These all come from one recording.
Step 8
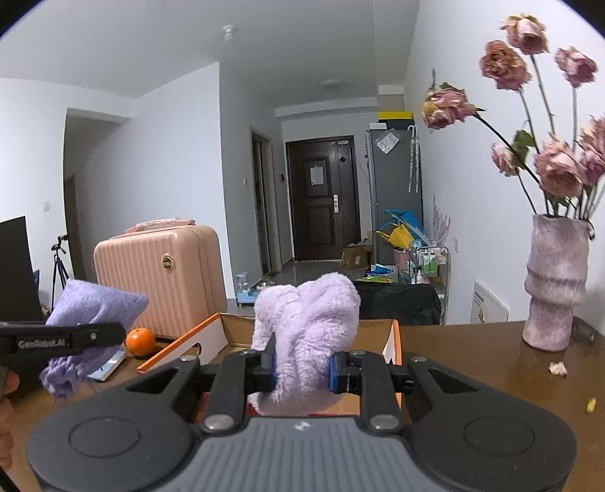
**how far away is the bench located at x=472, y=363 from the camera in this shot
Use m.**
approx. 0.39 m

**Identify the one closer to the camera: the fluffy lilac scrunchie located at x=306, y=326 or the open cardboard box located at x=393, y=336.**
the fluffy lilac scrunchie

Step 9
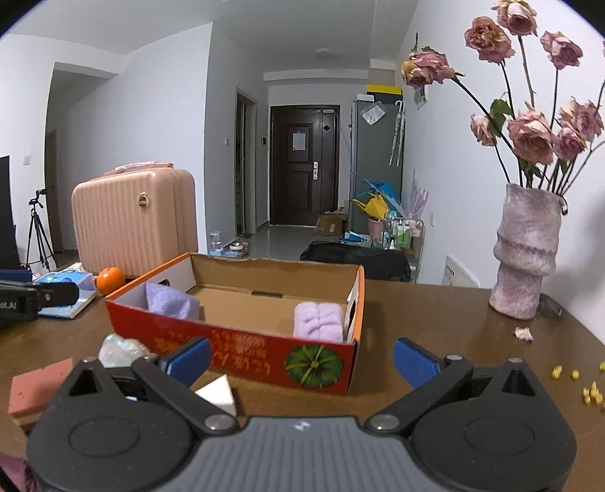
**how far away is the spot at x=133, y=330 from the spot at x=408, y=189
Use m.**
approx. 2.57 m

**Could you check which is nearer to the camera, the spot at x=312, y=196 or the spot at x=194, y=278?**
the spot at x=194, y=278

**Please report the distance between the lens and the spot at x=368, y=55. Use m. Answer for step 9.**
approx. 2.90 m

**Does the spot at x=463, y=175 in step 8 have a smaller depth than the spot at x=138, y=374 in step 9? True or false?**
false

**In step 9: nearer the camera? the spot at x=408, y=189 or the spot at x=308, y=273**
the spot at x=308, y=273

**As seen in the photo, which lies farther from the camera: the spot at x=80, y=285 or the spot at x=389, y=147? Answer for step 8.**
the spot at x=389, y=147

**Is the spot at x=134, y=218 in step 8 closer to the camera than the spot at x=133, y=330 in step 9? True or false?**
false

